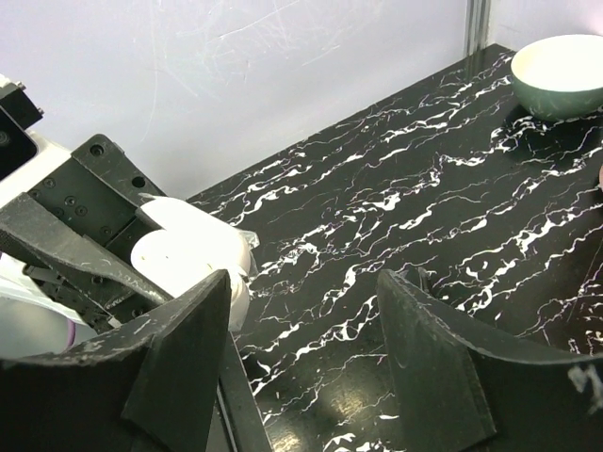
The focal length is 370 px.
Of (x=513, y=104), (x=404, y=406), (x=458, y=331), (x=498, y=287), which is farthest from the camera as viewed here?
(x=513, y=104)

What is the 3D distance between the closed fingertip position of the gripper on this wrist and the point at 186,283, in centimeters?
5.4

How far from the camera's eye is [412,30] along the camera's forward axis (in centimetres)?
70.2

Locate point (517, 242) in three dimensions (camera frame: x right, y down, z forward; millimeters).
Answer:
(271, 16, 466)

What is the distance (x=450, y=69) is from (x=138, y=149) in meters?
0.620

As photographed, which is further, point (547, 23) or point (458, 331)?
point (547, 23)

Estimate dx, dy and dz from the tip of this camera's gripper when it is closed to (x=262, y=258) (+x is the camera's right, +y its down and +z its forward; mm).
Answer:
(-62, 23, 406)

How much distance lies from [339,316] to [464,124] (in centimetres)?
40.2

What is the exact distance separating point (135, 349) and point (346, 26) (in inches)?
27.50

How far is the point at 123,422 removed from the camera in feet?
0.213

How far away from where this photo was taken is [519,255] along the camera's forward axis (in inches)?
17.91

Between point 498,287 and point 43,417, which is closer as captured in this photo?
point 43,417

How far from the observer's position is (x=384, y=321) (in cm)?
13.8

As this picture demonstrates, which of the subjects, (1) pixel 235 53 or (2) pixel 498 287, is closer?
(2) pixel 498 287

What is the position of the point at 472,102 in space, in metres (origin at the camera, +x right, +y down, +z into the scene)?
(0.300, -0.229, 0.657)

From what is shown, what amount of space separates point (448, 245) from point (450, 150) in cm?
18.9

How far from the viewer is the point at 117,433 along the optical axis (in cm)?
6.6

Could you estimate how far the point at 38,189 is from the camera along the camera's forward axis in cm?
21.0

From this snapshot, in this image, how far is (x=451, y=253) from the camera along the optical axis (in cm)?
48.0

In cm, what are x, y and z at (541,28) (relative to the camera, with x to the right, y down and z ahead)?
(42.4, -36.2, 65.6)

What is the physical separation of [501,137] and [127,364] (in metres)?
0.650

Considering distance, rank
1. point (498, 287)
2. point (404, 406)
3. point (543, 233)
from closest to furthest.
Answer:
point (404, 406)
point (498, 287)
point (543, 233)

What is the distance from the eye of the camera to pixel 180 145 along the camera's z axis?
66.7 cm

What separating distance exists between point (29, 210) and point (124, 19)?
441 millimetres

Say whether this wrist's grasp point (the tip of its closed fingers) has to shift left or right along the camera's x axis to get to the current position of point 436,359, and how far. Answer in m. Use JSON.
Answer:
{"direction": "right", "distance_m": 0.031}

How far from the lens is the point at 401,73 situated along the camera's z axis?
0.753 metres

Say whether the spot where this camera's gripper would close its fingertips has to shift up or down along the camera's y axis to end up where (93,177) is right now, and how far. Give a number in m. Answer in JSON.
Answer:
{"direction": "up", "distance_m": 0.051}
